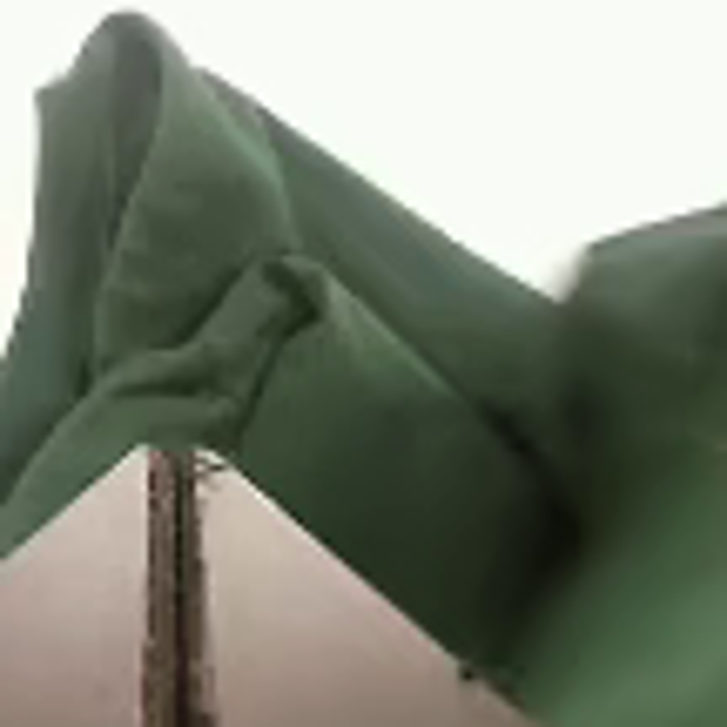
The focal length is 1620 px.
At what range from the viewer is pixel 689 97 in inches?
24.09

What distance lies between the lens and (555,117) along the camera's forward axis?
0.571 m

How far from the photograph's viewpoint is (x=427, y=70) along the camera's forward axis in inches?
21.13

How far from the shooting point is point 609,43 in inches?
23.16

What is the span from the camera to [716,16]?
62.2 cm

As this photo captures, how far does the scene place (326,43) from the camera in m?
0.512

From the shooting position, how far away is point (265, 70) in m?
0.498

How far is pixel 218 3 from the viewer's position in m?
0.487

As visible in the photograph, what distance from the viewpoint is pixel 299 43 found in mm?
506
